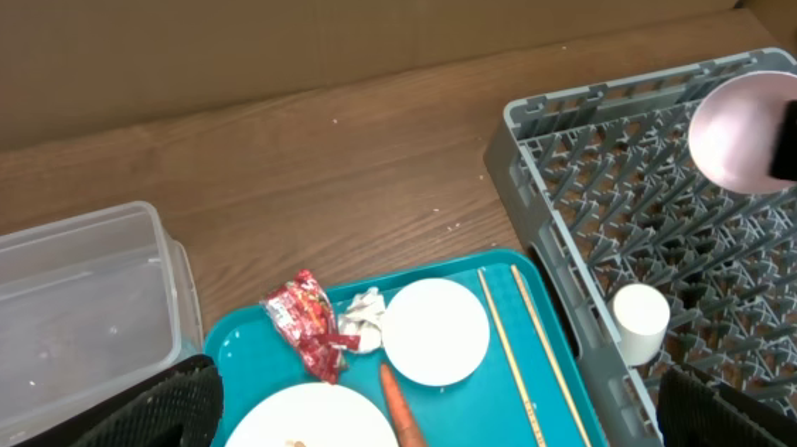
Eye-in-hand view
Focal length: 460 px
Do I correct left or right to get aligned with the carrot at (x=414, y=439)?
That's left.
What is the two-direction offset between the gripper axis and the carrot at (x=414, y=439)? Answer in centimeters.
It's 3.0cm to the left and 34.9cm down.
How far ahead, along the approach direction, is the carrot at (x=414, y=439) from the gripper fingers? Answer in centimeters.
Around 26.2cm to go.
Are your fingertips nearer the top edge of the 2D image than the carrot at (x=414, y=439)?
Yes.
